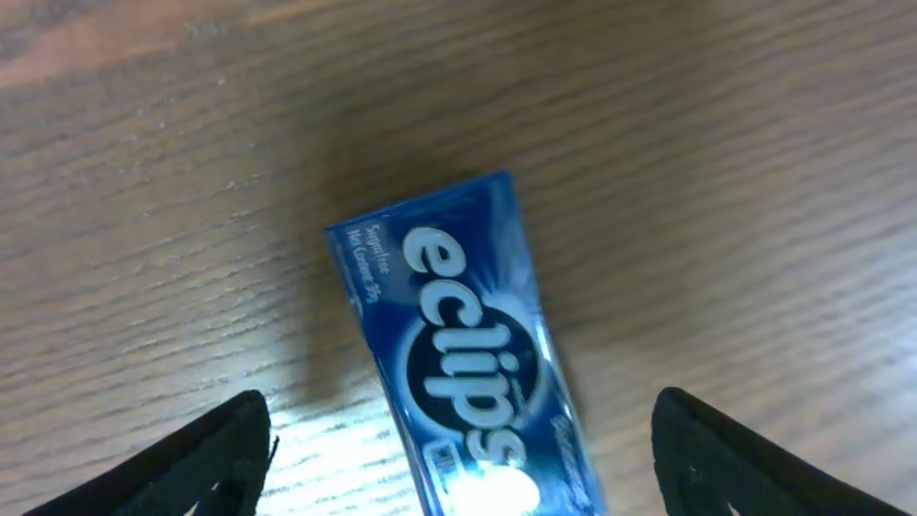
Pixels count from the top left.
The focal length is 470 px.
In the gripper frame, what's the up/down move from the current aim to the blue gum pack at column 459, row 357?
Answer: up: 1.5 cm
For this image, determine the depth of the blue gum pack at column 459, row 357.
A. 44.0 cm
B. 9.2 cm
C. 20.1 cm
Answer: B.
